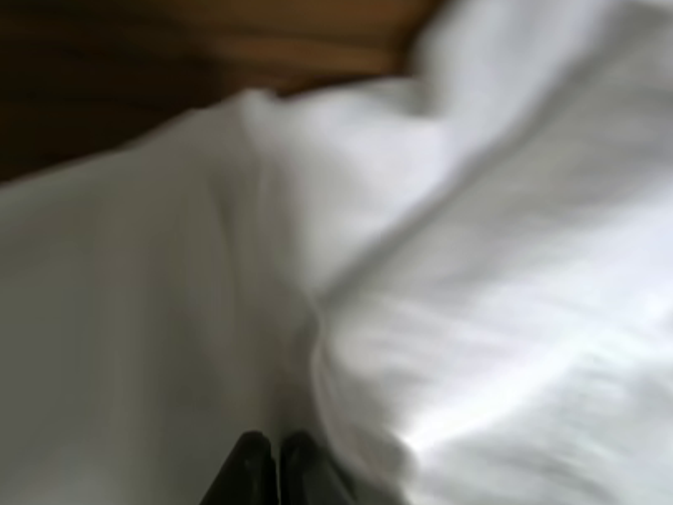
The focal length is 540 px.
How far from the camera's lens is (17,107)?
0.120m

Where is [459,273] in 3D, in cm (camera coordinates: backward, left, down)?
(-13.6, -3.0, 0.5)

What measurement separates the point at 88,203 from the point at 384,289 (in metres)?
0.074

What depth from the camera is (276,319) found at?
0.422ft

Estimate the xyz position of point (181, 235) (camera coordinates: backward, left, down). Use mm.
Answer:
(-129, 38, -4)

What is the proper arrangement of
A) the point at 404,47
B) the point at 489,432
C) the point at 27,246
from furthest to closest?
the point at 404,47, the point at 489,432, the point at 27,246

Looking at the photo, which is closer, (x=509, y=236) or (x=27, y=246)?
(x=27, y=246)

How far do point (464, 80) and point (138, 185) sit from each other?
0.092 meters

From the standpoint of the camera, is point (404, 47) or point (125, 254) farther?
point (404, 47)

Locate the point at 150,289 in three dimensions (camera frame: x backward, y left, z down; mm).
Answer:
(-124, 44, 9)

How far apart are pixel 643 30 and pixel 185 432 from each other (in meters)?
0.173

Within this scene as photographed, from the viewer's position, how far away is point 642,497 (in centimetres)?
15.6

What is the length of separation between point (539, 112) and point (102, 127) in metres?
0.117

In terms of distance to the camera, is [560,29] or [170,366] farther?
[560,29]

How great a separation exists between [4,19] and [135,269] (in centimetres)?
6.7

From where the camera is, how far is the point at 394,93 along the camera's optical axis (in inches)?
5.81

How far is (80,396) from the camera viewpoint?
4.47 inches

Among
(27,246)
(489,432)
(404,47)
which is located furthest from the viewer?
(404,47)

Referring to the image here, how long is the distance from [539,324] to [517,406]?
22mm

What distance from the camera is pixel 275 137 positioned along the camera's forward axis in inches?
5.42

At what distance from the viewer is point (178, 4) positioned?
0.457 feet

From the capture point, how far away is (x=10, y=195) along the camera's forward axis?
0.115 m

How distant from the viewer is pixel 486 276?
13.7cm
